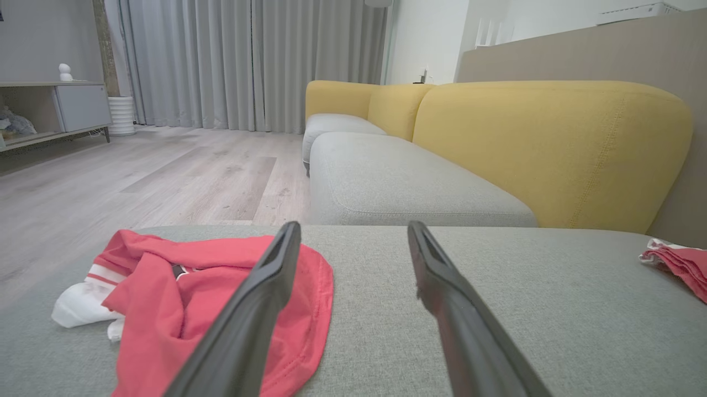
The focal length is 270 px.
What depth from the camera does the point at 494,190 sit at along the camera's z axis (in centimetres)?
76.5

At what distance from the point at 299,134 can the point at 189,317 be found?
3.343 metres

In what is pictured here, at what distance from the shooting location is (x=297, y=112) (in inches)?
135.76

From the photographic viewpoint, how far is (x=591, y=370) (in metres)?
0.212

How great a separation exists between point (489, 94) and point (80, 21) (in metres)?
3.346

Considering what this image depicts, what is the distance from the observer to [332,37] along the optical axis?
3184 mm

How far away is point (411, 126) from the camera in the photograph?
5.443ft

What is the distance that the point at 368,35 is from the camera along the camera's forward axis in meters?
3.243

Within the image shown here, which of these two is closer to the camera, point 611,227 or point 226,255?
point 226,255

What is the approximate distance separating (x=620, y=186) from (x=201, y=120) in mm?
3803

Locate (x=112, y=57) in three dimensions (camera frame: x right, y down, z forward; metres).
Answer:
(-2.223, -1.414, 2.355)

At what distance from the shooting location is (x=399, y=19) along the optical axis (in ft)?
9.085

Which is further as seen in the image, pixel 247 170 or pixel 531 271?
pixel 247 170

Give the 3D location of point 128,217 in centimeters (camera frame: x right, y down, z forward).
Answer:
(-97.3, 3.2, 113.6)

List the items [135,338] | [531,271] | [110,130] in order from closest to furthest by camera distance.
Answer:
[135,338]
[531,271]
[110,130]

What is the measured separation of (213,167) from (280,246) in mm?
2041

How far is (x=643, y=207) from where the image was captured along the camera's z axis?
0.657m

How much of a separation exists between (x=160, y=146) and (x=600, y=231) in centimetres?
285.5

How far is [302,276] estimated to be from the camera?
0.846 ft

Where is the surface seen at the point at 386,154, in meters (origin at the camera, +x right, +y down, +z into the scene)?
(0.123, -0.207, 1.002)

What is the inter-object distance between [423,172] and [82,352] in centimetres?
78.0

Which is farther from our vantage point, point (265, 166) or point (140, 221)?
point (265, 166)

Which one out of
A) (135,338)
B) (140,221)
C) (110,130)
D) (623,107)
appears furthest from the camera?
(110,130)
